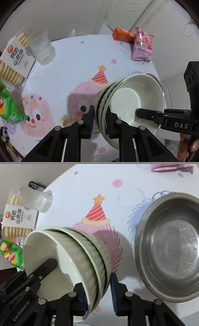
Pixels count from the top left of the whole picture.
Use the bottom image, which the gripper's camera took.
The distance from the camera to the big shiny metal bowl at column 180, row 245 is 6.0in.
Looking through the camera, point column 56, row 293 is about 5.5in away.
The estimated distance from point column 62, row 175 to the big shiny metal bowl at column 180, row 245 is 16.6in.
